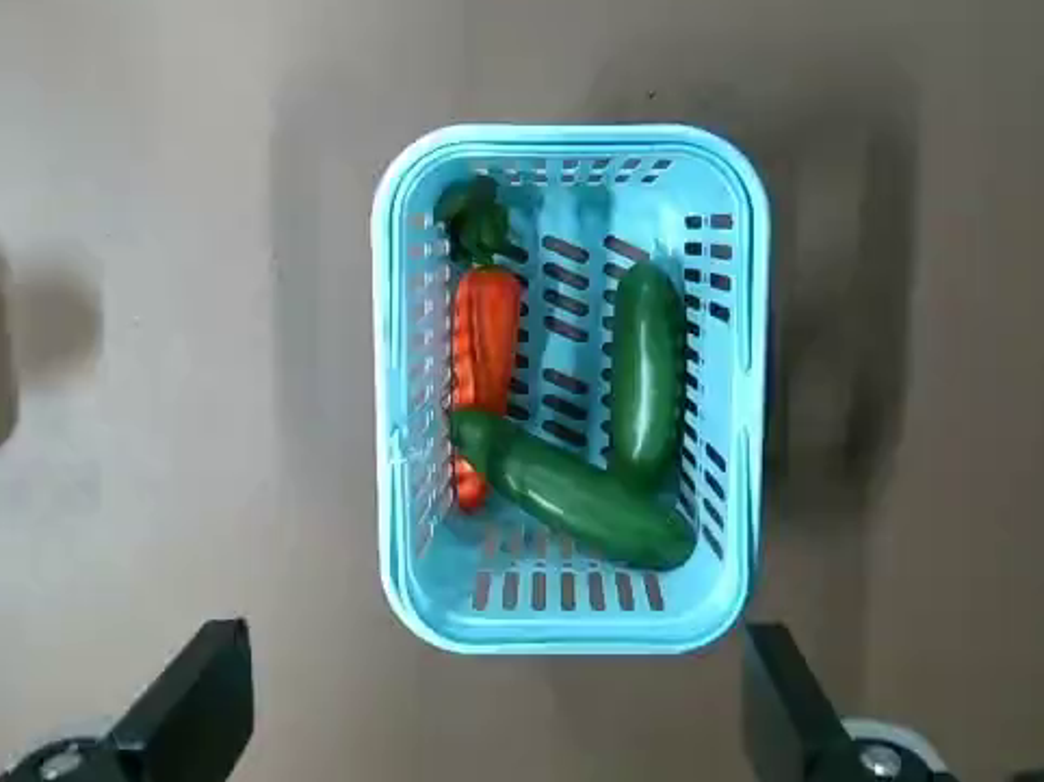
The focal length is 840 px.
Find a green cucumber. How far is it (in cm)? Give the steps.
Pixel: (577, 497)
Edge pixels: (450, 432), (689, 556)
Span in pixels = sqrt((689 - 450)**2 + (556 - 432)**2) = 269 px
Real span ~ 16.5 cm
Depth = focal length * real span / span in pixels = 840 * 16.5 / 269 = 51.5 cm
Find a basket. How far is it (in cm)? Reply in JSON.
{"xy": [601, 198], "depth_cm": 56.3}
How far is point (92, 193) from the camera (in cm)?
56.5
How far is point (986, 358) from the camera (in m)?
0.578
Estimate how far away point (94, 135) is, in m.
0.559
